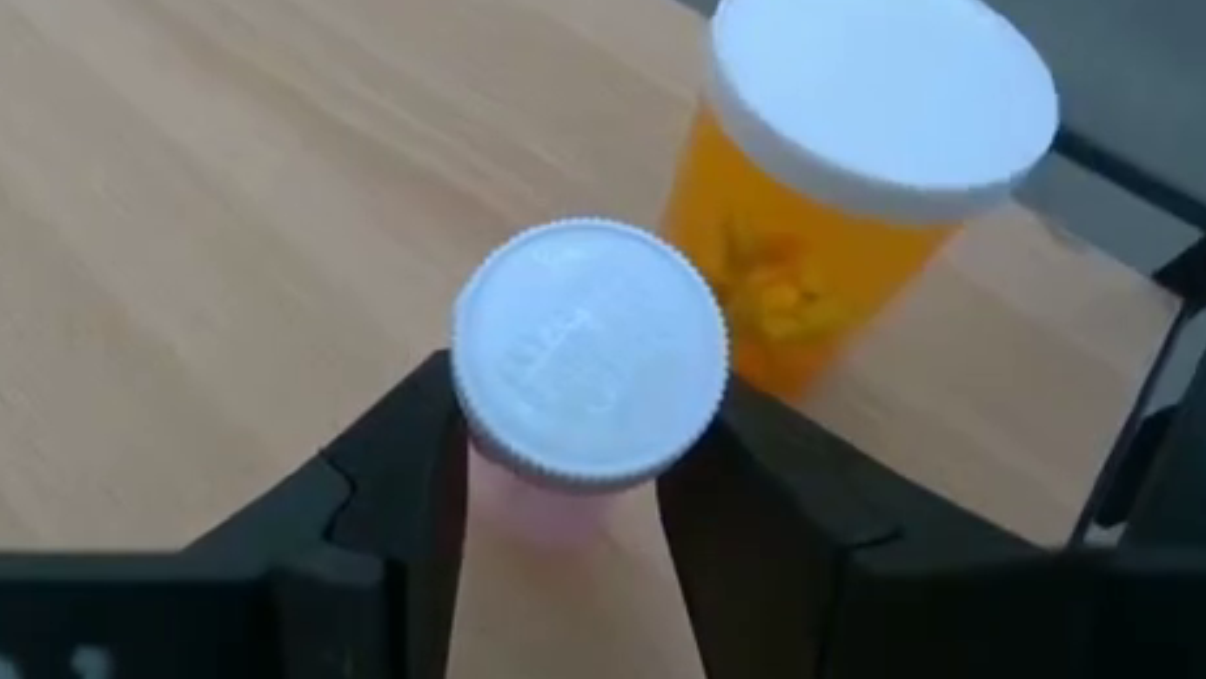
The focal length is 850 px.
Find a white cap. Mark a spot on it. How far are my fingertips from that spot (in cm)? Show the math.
Where the fingertips would meet: pixel (563, 382), depth ≈ 10.9 cm
White cap: pixel (881, 95), depth ≈ 10.5 cm
Ahead = object depth - fingertip depth = 10.5 - 10.9 = -0.4 cm
Right of the fingertips ≈ 3.9 cm
Down from the fingertips ≈ -3.6 cm
Distance = sqrt(ahead^2 + right^2 + down^2) = sqrt((-0.4)^2 + 3.9^2 + (-3.6)^2) = 5.3 cm
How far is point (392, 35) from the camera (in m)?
0.204
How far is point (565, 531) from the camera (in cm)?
13.5
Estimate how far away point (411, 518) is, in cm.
6.6
